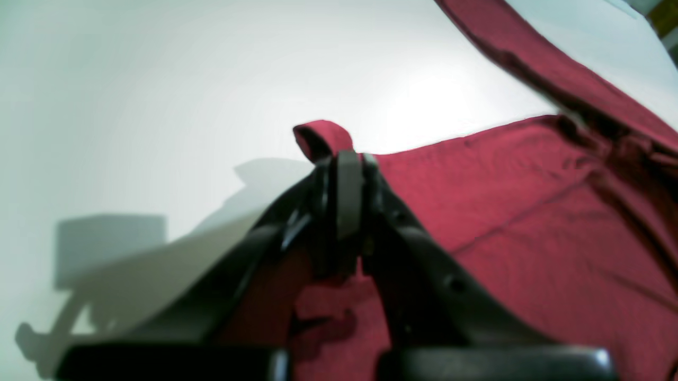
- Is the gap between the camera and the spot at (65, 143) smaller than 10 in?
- Yes
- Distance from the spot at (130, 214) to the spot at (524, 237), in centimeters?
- 24.5 cm
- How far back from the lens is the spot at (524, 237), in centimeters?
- 20.3 cm
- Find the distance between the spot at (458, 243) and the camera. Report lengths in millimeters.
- 185 mm
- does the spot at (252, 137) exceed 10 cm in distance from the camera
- Yes
